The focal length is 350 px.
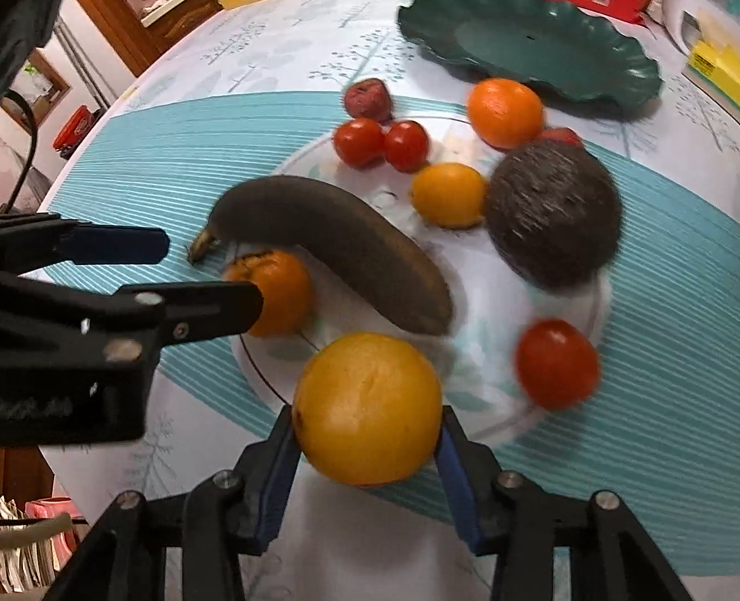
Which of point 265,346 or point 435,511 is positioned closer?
point 435,511

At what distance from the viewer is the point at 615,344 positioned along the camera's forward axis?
126 mm

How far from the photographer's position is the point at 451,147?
0.183m

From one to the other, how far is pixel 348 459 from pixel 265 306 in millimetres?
72

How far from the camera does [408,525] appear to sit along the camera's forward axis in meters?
0.116

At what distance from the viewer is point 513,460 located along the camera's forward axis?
119 mm

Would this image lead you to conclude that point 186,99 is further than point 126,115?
No

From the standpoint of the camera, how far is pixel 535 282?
0.123 metres

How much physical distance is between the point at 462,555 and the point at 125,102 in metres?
0.628

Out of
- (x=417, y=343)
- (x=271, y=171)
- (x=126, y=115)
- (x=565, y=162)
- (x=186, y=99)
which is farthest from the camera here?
(x=126, y=115)

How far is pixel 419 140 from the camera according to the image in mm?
164

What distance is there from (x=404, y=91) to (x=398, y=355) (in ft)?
0.660

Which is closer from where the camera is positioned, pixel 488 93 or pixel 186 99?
pixel 488 93

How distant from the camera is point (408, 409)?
9.1 centimetres

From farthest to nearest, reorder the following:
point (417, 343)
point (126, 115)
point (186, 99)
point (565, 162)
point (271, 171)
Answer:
1. point (126, 115)
2. point (186, 99)
3. point (271, 171)
4. point (417, 343)
5. point (565, 162)

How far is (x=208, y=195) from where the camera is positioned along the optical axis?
20.7 centimetres

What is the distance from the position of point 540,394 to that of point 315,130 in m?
0.205

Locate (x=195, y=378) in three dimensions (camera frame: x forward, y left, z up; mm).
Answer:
(158, 91, -39)

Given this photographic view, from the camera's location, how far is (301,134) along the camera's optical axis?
211 mm

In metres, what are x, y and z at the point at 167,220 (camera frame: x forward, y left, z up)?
(0.208, 0.143, 0.059)

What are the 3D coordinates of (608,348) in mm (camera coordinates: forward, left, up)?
(127, -108, -20)

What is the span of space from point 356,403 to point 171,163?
10.29 inches

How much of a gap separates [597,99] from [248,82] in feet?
0.982
